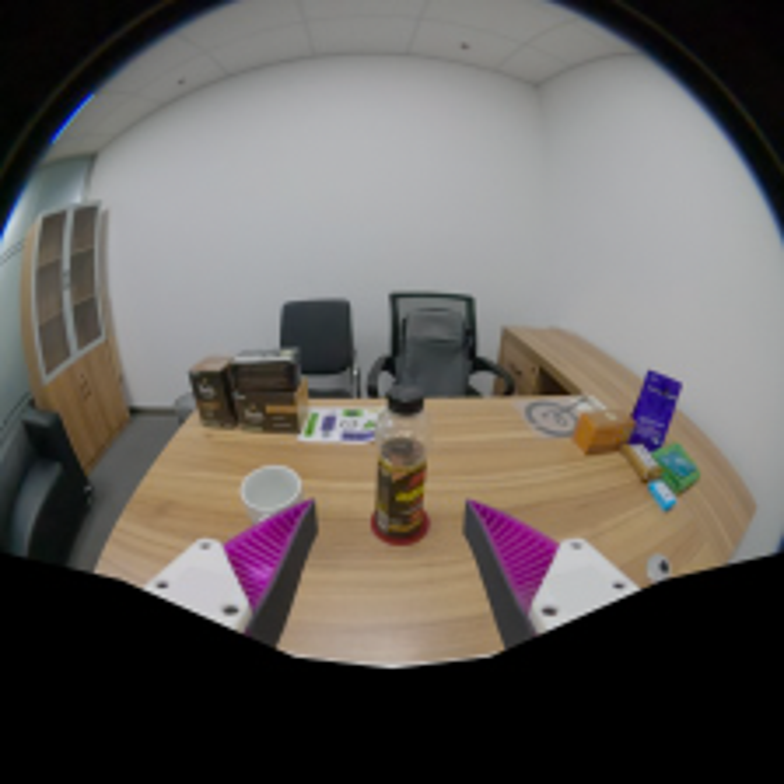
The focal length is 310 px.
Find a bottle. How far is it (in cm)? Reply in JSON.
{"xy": [404, 428], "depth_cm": 32.3}
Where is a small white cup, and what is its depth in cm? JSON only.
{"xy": [264, 491], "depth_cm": 41.3}
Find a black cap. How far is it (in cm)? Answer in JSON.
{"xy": [400, 397], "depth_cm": 32.2}
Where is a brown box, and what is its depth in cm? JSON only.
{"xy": [596, 432], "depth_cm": 55.6}
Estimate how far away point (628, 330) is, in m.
1.079
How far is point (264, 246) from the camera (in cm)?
151.4
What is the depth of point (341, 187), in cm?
140.9
